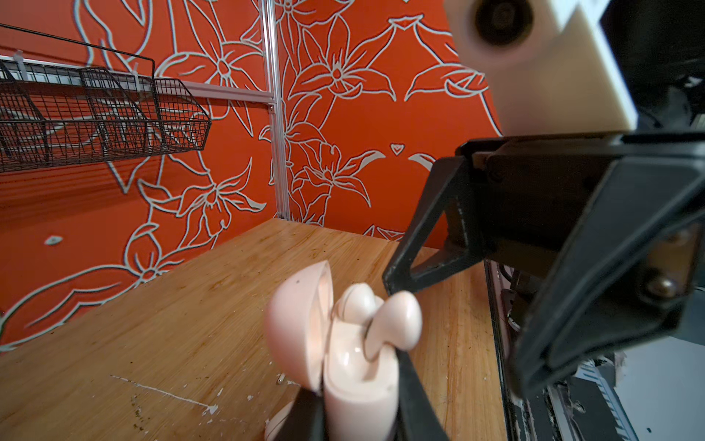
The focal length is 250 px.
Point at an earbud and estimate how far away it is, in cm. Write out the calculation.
Location: (402, 309)
Endpoints: (368, 331), (421, 315)
Size in the image = sqrt((421 - 368)**2 + (331 - 315)**2) = 55 px
Physical size ~ 1.8 cm
Distance from the camera = focal length * physical size / size in the image = 250 * 1.8 / 55 = 8.2 cm
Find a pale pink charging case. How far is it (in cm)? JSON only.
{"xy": [314, 343], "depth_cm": 7.1}
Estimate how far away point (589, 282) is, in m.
0.077
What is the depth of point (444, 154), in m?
0.714
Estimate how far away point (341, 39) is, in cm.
73.6
